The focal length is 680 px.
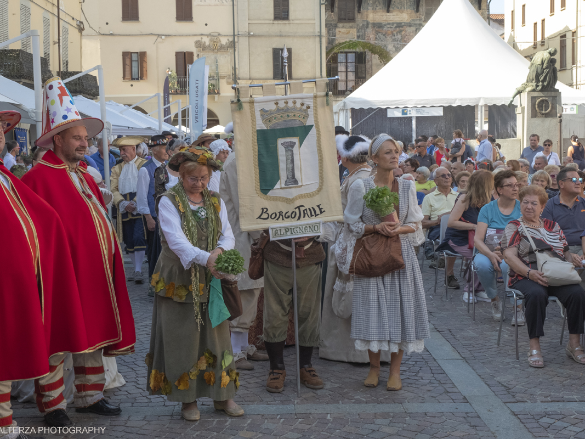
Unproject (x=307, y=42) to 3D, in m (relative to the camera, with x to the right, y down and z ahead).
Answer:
(0.89, -10.26, 39.61)

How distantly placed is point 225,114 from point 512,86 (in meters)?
22.7

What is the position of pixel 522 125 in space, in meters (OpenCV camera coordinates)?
(6.18, -2.51, 18.38)

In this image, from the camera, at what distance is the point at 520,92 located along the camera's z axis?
61.0ft

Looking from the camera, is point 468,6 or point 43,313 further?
point 468,6

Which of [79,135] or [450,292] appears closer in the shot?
[79,135]

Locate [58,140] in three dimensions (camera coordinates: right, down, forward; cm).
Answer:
(-151, -51, 439)

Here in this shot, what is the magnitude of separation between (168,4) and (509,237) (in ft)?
120

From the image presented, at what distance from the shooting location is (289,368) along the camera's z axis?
5449 millimetres

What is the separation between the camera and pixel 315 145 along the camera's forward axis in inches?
188

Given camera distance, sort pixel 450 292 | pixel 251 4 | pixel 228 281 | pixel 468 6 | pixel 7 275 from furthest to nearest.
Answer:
pixel 251 4, pixel 468 6, pixel 450 292, pixel 228 281, pixel 7 275

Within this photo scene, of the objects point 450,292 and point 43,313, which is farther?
point 450,292

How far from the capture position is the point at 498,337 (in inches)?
241

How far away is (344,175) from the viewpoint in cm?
691

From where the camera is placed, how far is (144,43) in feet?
129

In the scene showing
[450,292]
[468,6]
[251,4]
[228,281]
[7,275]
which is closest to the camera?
[7,275]

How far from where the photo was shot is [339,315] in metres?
5.43

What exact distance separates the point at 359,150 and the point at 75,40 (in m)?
31.8

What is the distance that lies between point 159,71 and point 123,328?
36845 mm

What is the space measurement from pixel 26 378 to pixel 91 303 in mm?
730

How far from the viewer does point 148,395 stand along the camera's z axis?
4.81 m

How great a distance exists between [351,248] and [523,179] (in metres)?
4.30

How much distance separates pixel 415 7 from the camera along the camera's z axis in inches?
1627
